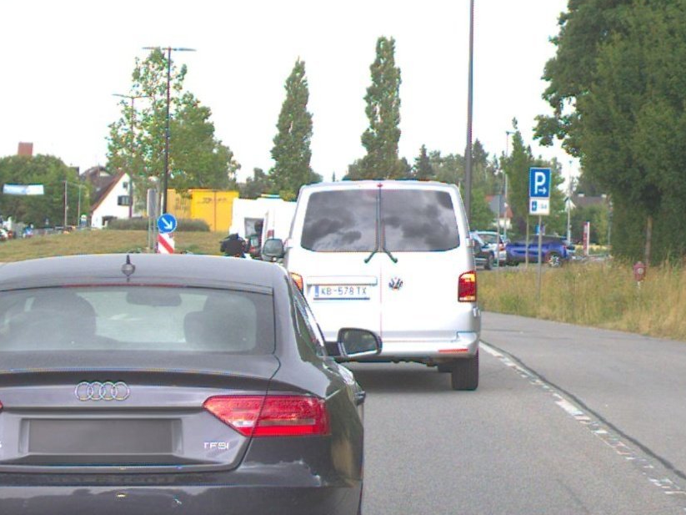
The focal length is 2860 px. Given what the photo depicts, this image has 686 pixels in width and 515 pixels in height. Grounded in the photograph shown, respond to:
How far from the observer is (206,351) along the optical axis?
33.3 ft

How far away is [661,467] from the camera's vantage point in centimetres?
1818

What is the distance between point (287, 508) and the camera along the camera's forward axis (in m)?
9.77

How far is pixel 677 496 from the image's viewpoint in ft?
53.7

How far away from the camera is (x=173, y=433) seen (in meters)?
9.90

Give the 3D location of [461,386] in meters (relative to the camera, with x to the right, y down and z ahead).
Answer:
(1.14, 1.24, 27.54)

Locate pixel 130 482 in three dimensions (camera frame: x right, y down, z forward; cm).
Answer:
(-71, 74, 958)

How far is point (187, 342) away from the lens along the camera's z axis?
33.5 ft

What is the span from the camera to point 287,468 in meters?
9.79

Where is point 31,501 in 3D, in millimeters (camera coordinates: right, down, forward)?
(-1059, 821, 9713)

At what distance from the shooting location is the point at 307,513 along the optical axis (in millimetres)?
9763

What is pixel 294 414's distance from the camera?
987 cm
